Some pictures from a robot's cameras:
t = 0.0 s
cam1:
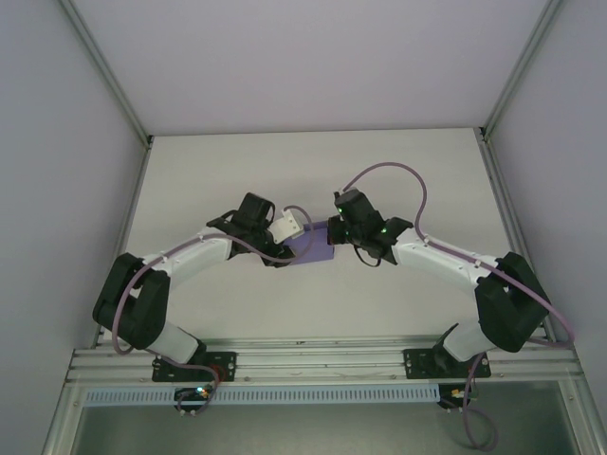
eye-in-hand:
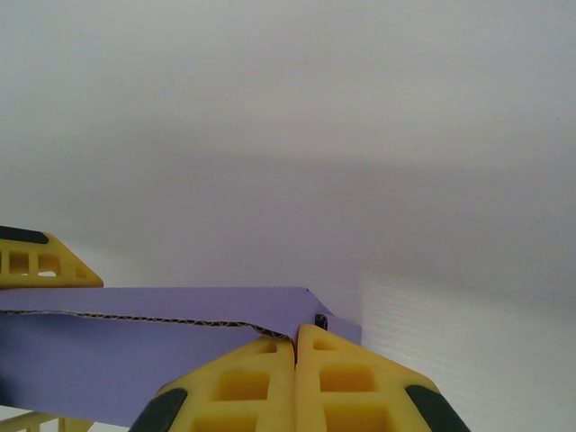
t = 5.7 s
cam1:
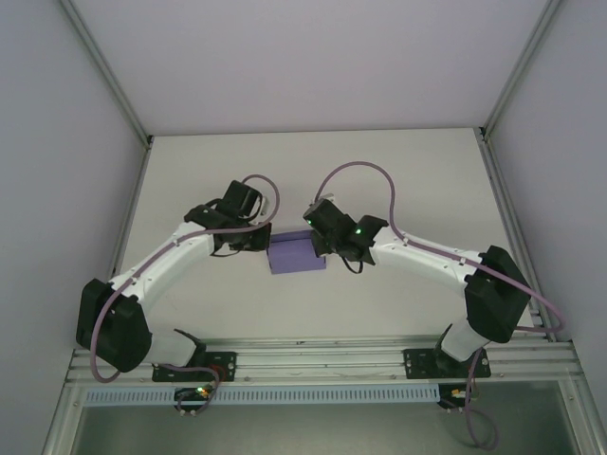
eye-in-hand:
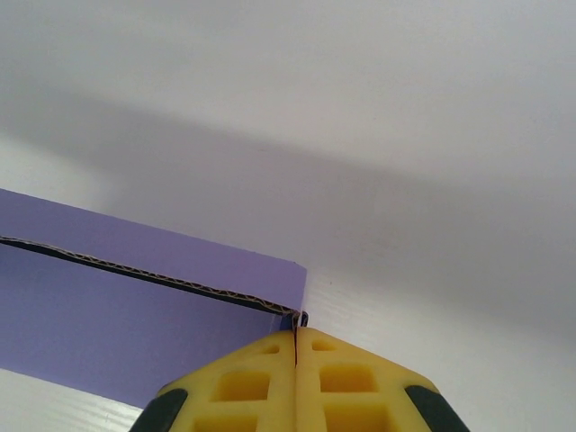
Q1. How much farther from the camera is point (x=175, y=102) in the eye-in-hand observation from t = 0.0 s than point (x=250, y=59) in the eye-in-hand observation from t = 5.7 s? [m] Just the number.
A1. 0.040

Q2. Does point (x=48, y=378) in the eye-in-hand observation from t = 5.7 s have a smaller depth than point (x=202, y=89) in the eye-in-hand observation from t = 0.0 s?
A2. yep

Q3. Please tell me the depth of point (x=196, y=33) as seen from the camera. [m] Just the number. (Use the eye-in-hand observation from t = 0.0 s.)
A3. 0.301

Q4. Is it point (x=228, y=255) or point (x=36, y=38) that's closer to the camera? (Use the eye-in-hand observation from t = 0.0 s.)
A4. point (x=228, y=255)

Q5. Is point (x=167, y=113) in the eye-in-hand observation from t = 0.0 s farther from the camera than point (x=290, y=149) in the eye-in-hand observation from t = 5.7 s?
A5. yep

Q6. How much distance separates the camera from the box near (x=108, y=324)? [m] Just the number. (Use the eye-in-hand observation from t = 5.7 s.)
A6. 0.207

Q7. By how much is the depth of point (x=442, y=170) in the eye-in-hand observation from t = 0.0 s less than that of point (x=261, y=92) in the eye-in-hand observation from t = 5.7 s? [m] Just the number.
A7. 0.033

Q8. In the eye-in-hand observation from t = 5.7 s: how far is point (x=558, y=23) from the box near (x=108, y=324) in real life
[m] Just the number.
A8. 0.361

